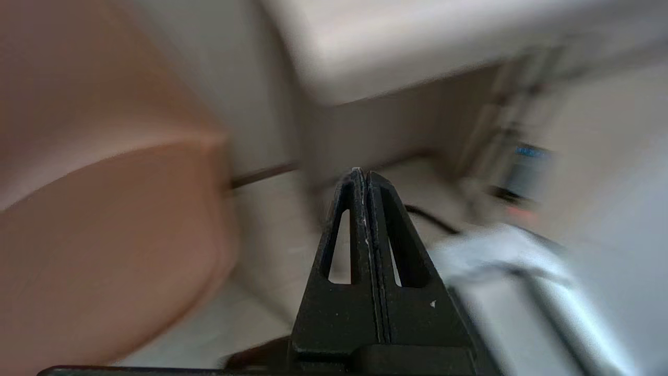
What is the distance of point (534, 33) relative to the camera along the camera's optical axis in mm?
367

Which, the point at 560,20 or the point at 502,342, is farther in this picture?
the point at 560,20

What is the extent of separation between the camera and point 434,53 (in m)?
0.356

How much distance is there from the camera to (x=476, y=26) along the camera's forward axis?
341 mm

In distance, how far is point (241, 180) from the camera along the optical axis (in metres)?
1.145

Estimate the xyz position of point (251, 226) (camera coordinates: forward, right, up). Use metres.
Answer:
(1.053, -0.256, -0.104)

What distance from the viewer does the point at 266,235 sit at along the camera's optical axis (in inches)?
40.80

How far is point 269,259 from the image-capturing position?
3.287 ft

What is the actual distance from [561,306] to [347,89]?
30.0cm

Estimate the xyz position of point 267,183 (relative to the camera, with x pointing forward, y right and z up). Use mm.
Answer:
(1146, -225, 33)

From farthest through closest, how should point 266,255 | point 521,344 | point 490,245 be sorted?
point 266,255
point 490,245
point 521,344

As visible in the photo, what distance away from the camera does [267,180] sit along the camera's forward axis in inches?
45.29

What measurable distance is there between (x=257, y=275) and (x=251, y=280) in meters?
0.020

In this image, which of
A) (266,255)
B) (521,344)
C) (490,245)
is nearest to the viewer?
(521,344)

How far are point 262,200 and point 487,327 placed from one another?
88.3 cm

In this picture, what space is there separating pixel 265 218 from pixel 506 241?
0.815 m

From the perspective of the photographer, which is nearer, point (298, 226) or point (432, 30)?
point (432, 30)

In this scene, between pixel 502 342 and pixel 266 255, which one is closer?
pixel 502 342

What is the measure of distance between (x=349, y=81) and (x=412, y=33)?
7.9 cm

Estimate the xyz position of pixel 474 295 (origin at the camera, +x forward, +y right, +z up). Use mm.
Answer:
(331, 138, -101)

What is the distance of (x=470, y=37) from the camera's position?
1.144 ft

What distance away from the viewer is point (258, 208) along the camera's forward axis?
1.085 meters

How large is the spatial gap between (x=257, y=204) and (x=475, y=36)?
866 mm
